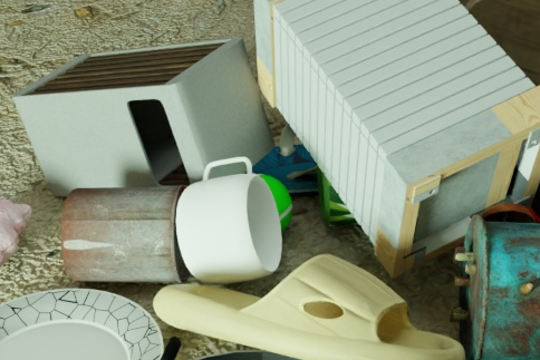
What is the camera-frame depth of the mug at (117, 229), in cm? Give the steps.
Edge pixels: (60, 235), (175, 235)
Physical size across the view ≈ 10.7 cm
Size in pixels = 175 - 60 = 115 px
Focal length ≈ 1020 px
Distance from the camera = focal length × physical size / size in pixels = 1020 × 10.7 / 115 = 94.9 cm
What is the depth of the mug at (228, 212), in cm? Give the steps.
Edge pixels: (228, 158), (228, 284)
Physical size across the view ≈ 11.2 cm
Size in pixels = 284 - 158 = 126 px
Distance from the camera = focal length × physical size / size in pixels = 1020 × 11.2 / 126 = 90.7 cm
